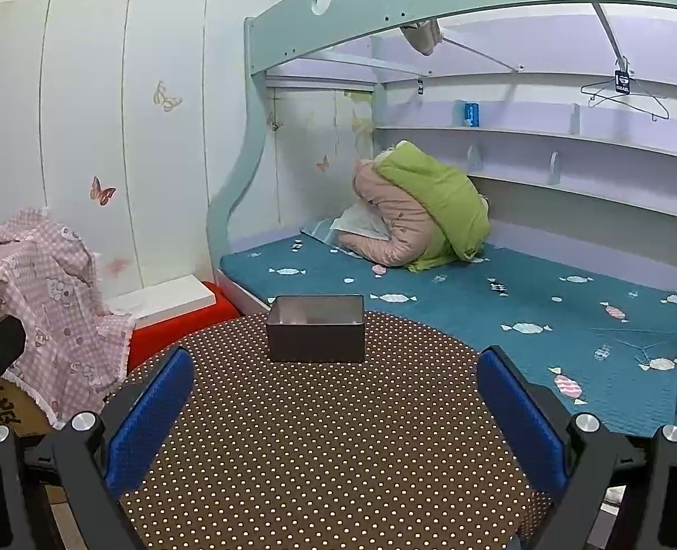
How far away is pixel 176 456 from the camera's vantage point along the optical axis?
0.339 metres

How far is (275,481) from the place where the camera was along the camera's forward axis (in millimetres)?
319

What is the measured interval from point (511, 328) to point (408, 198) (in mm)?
725

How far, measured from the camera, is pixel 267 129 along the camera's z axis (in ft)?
5.548

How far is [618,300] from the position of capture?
43.11 inches

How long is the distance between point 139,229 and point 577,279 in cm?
200.8

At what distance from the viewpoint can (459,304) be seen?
1.227m

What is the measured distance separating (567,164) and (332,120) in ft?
4.336

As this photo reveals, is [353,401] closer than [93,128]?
Yes

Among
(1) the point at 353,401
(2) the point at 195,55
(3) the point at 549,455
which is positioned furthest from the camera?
(2) the point at 195,55

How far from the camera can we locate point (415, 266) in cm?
152.7

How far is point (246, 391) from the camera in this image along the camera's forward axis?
1.495 feet

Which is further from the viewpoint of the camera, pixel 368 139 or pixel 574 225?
pixel 368 139

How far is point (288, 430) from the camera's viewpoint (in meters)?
0.391

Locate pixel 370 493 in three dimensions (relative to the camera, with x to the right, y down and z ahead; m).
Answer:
(0.033, 0.220, 0.302)

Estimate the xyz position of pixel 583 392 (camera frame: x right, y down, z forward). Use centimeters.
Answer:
(63.1, 31.6, 71.0)

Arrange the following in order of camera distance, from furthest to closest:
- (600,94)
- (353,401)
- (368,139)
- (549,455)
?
1. (368,139)
2. (600,94)
3. (353,401)
4. (549,455)

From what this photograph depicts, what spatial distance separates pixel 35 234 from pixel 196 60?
41.88 inches

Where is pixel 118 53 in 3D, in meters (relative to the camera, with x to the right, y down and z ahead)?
(-0.974, -0.955, 1.084)

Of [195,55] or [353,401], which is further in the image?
[195,55]

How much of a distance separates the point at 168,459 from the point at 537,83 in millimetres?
1904

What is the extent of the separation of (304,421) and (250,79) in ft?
5.376

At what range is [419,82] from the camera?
178.9 centimetres
